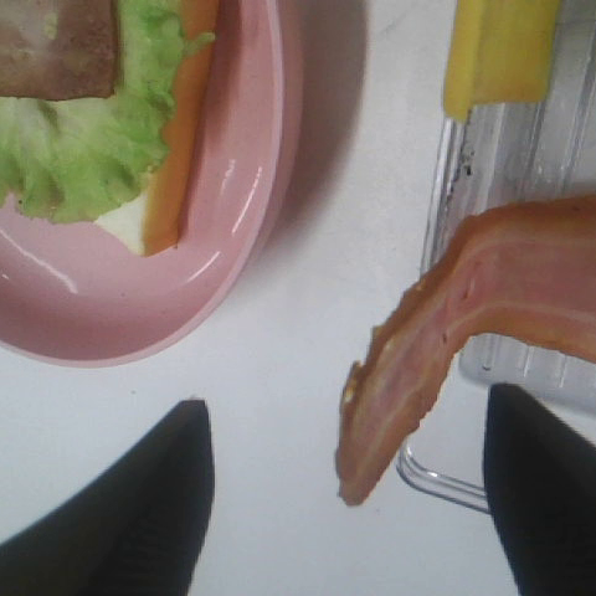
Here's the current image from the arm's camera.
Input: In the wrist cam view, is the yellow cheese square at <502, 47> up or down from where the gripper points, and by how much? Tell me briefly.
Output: Shift 70 mm up to line up.
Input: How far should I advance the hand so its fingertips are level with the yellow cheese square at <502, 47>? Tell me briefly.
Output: Something like 48 mm.
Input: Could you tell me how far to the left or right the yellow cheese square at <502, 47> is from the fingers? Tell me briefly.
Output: Best guess: 38 mm right.
